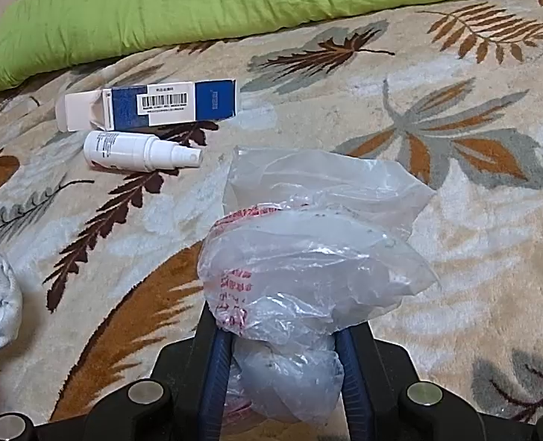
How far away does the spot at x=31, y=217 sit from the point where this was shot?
About 35.4 cm.

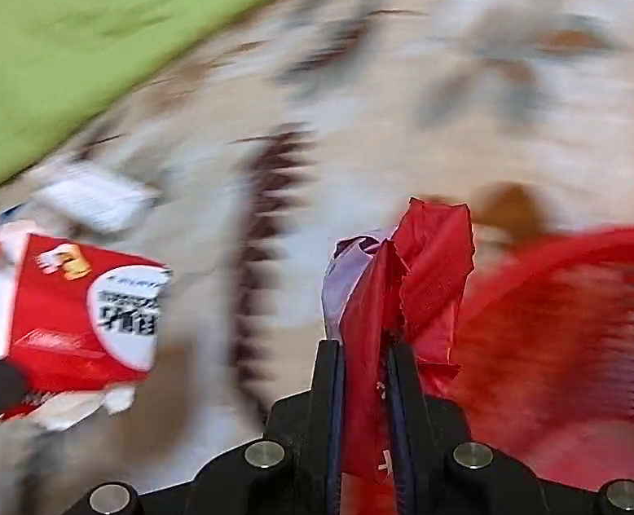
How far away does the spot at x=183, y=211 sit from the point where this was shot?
About 38.1 cm.

